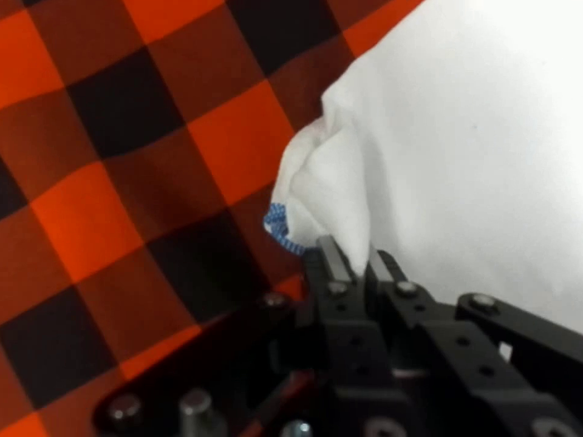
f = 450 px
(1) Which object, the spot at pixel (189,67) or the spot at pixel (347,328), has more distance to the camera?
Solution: Depth comparison of the spot at pixel (189,67) and the spot at pixel (347,328): the farther is the spot at pixel (189,67).
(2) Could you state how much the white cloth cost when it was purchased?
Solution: The price of the white cloth cannot be determined from the photo.
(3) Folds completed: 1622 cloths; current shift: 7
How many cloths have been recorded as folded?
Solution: The record shows that 1622 cloths have been folded.
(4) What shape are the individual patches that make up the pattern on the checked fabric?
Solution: The patches are four-sided and roughly square.
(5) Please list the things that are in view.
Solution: In view are a white cloth with a bit of blue edging, a red and black checked fabric, and a dark gripper with metal fasteners.
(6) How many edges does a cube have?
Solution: Twelve edges.
